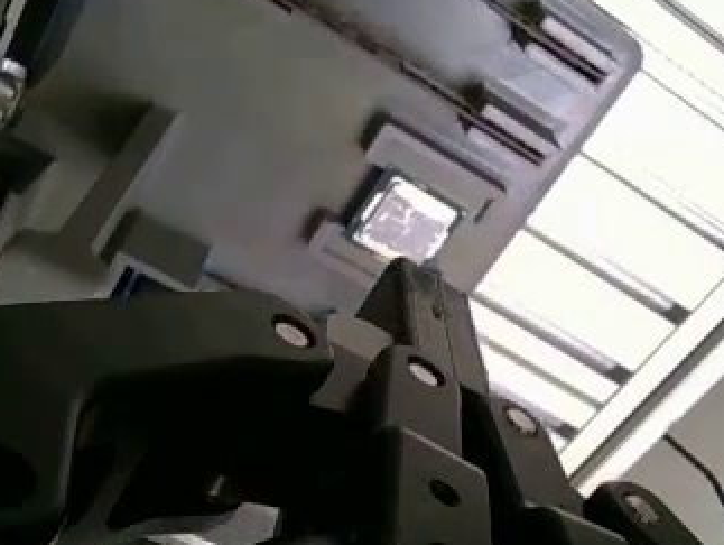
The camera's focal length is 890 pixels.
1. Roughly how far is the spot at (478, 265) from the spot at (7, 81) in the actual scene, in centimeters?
19.5
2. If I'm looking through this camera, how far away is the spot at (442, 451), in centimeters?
9.7
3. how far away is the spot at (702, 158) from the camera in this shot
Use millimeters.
364
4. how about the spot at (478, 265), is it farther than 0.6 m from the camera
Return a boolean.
False
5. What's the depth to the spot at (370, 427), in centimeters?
10.3
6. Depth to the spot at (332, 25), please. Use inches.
13.1
